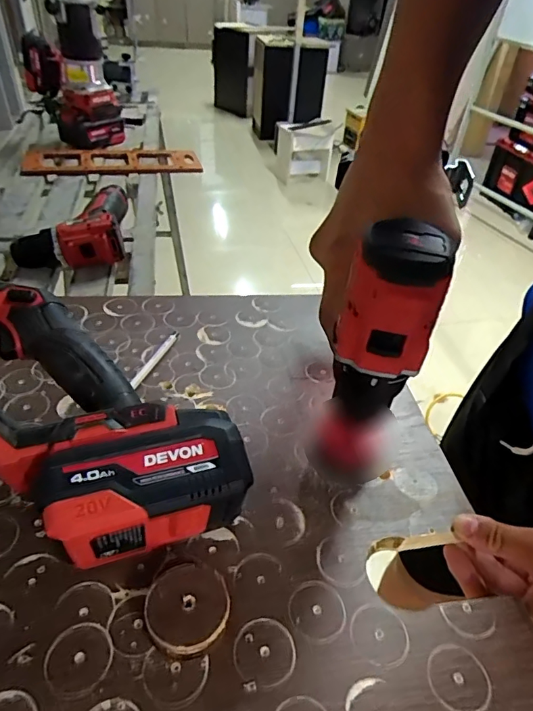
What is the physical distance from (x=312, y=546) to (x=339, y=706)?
0.09 m

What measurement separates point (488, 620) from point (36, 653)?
26.7cm

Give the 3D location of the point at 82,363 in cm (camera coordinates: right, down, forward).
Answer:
(-12.6, 0.6, 32.4)

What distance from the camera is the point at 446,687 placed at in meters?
0.26

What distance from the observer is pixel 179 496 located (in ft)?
0.85

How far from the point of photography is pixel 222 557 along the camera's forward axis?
30.8cm

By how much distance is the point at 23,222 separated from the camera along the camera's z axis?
0.72 meters

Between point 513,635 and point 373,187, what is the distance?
0.944ft

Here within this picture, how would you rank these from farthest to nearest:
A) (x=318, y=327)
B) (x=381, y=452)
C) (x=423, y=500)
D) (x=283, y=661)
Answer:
(x=318, y=327), (x=381, y=452), (x=423, y=500), (x=283, y=661)

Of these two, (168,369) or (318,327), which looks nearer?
(168,369)

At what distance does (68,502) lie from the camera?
24.3 centimetres

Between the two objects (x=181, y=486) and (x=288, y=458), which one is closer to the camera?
(x=181, y=486)

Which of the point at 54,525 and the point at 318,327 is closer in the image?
the point at 54,525

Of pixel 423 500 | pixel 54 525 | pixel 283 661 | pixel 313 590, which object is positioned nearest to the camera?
pixel 54 525

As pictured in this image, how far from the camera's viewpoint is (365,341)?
0.27 metres

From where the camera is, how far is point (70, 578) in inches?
11.41

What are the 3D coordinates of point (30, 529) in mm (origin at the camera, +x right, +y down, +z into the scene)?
(-156, 116, 312)

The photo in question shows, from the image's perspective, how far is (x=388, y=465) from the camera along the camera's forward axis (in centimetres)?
38.0

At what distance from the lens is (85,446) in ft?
0.88

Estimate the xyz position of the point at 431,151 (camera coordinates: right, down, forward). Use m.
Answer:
(0.100, -0.124, 0.287)

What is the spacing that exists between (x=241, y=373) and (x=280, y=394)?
0.04 m

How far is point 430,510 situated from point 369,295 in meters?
0.19

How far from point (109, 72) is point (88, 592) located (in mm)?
1308
